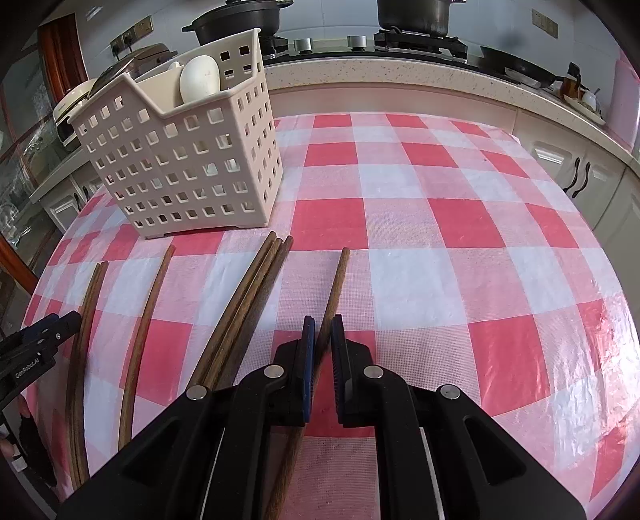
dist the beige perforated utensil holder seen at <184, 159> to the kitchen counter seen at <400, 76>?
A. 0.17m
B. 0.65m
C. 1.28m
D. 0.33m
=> D
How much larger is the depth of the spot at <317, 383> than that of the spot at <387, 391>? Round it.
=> 0.05m
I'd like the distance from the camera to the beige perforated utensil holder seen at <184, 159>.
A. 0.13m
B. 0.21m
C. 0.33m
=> A
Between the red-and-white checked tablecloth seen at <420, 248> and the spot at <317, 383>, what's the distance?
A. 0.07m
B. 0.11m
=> B
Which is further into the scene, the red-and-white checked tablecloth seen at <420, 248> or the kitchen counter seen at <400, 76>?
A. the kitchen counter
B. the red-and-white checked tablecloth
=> A
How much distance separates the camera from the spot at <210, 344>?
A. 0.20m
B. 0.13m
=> B
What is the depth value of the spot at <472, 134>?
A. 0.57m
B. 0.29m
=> B
